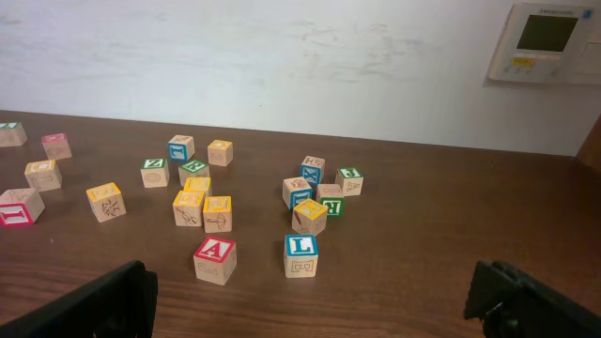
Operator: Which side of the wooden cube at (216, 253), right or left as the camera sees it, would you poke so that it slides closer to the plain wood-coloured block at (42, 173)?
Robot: right
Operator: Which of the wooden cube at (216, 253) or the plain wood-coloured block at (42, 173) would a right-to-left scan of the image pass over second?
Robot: the plain wood-coloured block
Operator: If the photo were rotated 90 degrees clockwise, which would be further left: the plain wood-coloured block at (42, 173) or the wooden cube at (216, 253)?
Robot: the wooden cube
